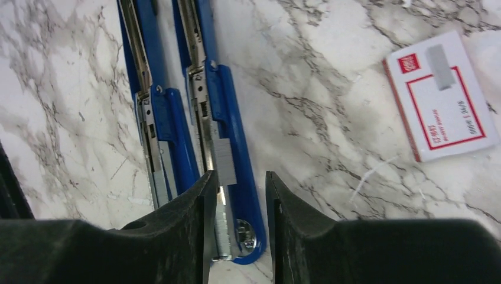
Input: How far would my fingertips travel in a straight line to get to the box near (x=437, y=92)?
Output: 12.2 cm
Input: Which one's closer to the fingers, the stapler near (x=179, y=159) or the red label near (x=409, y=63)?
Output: the stapler
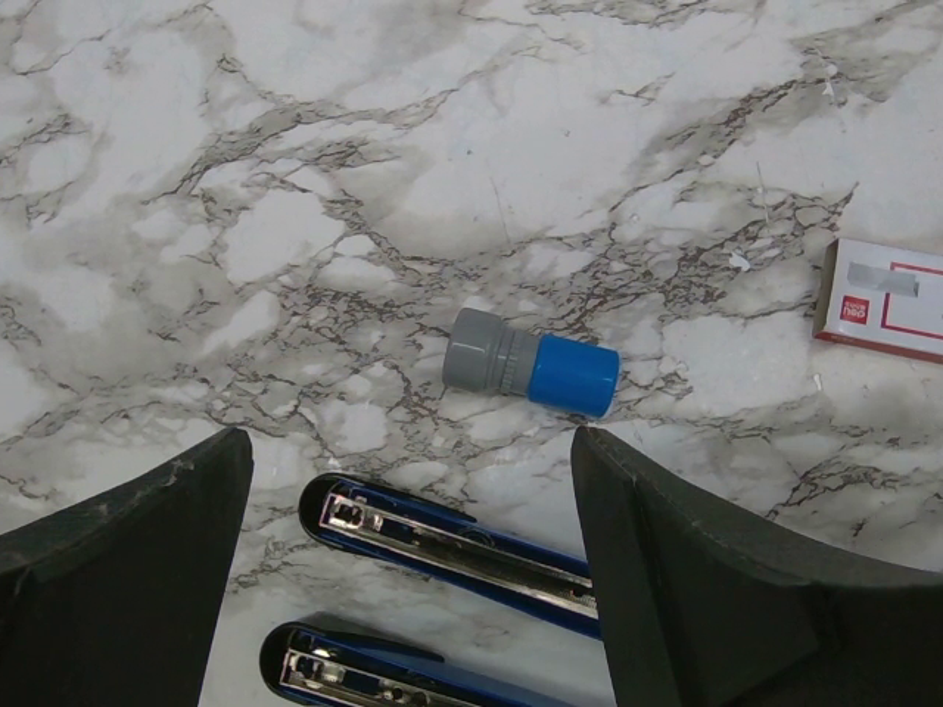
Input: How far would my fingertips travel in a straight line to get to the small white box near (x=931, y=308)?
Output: 21.6 cm
